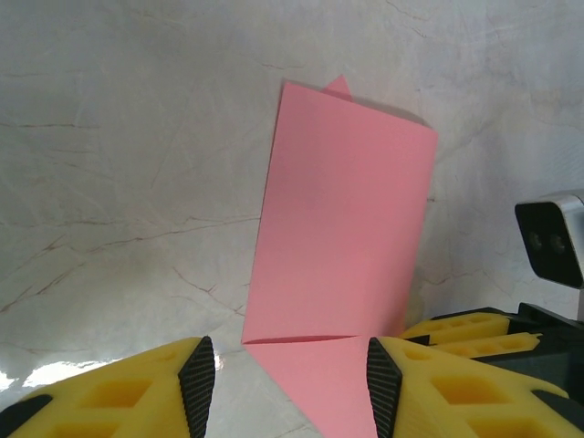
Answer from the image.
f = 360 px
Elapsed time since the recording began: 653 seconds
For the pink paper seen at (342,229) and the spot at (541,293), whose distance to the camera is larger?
the spot at (541,293)
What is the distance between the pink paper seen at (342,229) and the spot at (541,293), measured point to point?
0.264 m
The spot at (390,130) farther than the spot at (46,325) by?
0.065 m
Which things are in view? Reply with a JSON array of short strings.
["folded pink paper", "grey marbled surface", "yellow and black gripper fingers", "silver and black device"]
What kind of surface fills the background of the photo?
a grey, marble-look surface
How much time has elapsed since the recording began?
653 seconds
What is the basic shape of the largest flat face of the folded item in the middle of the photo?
roughly rectangular
